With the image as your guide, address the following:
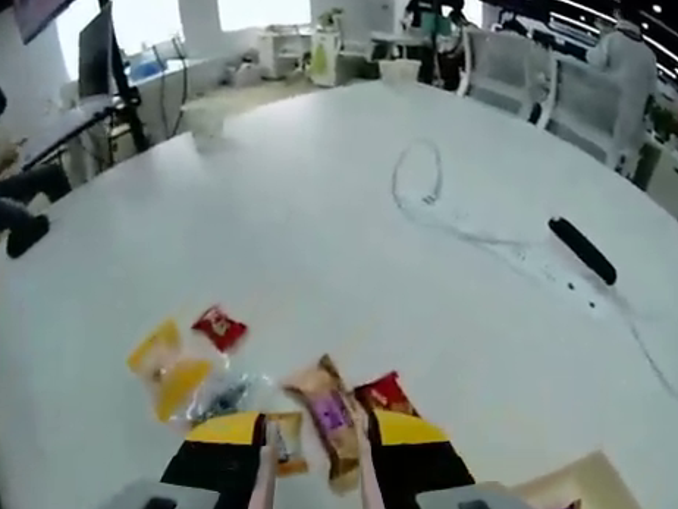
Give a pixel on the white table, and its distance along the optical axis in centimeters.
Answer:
(327, 244), 30.6 centimeters

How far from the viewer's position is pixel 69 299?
0.243 metres

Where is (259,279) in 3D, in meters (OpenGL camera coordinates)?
(-0.072, -0.022, -0.273)

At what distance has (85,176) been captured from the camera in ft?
4.602

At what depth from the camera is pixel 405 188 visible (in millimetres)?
386

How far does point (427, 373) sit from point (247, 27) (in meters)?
5.227

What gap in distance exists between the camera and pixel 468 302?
256 mm

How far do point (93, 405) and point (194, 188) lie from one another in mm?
307

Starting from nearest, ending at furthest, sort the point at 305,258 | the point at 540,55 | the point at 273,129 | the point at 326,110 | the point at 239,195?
the point at 305,258
the point at 239,195
the point at 273,129
the point at 326,110
the point at 540,55

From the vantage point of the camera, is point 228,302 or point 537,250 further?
point 537,250

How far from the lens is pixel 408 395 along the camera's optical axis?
7.75 inches

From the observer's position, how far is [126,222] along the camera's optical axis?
33.9cm

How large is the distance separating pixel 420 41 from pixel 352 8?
2.393 meters

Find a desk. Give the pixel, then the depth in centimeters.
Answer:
(66, 129), 43.1 centimeters

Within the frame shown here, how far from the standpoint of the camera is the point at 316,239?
0.312 m

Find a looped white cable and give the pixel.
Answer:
(423,178)

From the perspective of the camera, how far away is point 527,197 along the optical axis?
391 millimetres

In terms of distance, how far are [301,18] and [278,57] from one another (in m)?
1.169

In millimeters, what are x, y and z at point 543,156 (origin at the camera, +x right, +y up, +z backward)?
(422, 205, -516)

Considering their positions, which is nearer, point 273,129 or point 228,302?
point 228,302

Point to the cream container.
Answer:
(592, 493)
